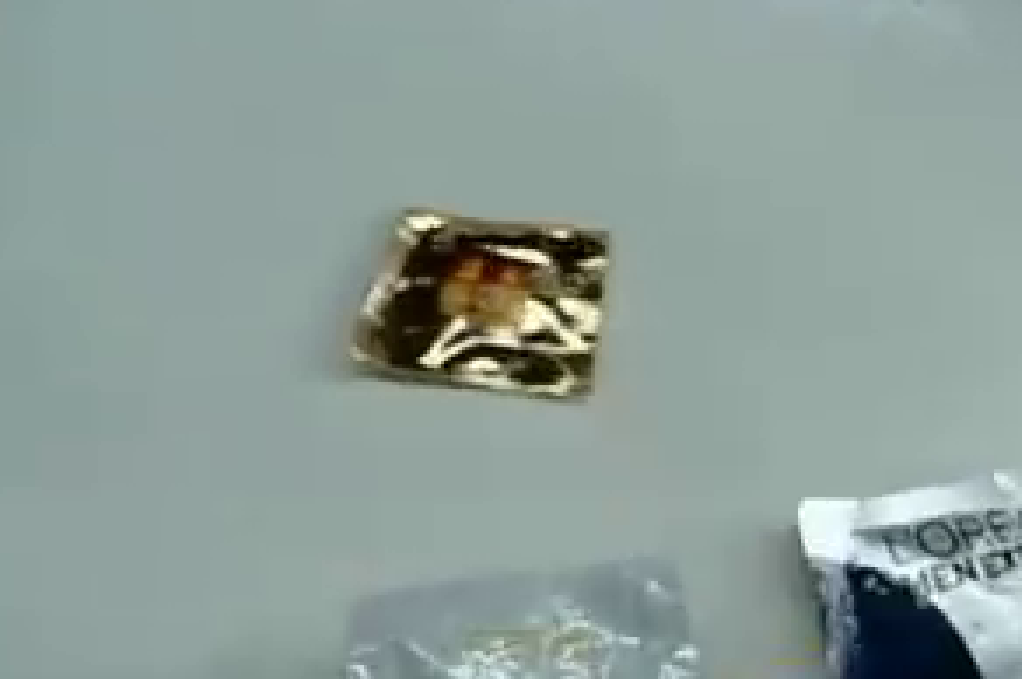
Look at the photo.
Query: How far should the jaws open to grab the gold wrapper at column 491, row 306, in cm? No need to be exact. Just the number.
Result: 6
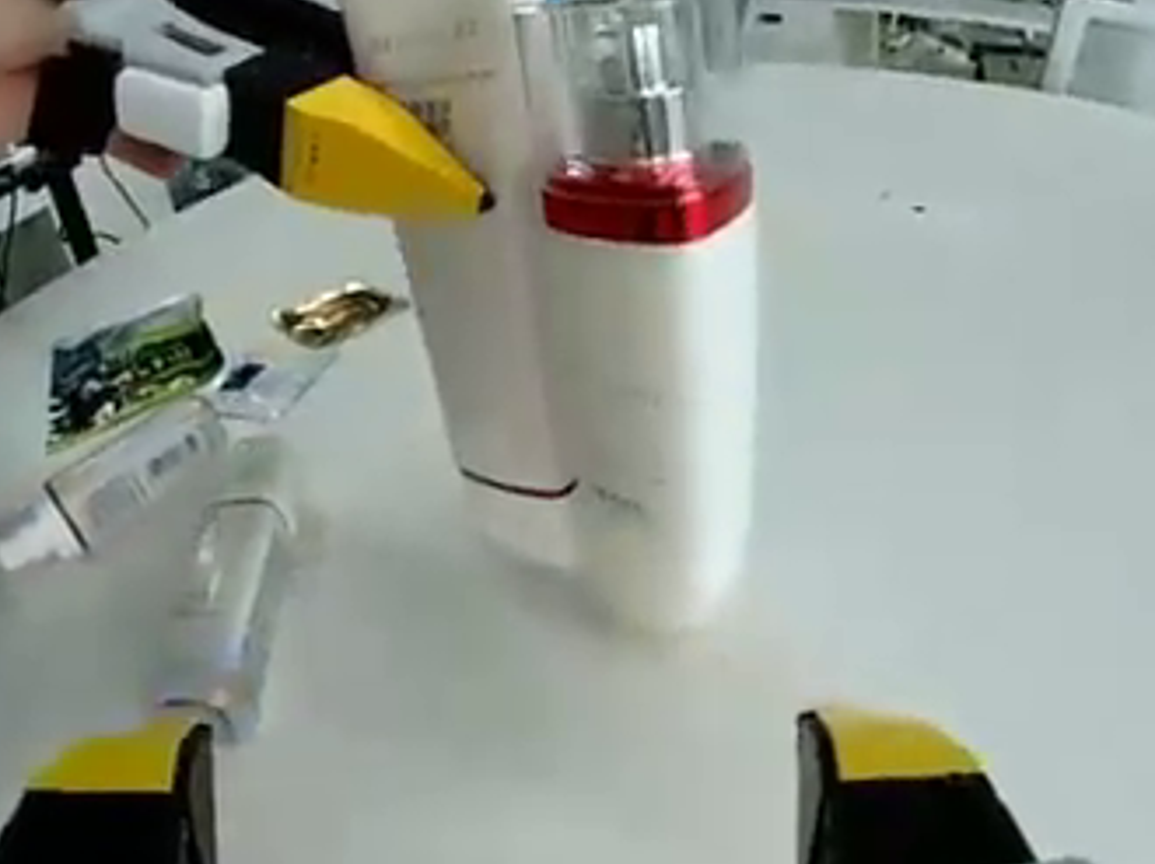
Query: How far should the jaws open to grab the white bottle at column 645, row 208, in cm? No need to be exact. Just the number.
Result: 5
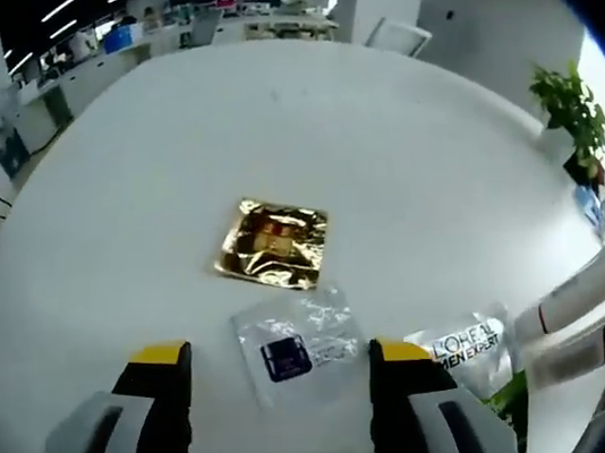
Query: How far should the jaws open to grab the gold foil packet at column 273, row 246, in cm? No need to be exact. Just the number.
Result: 6
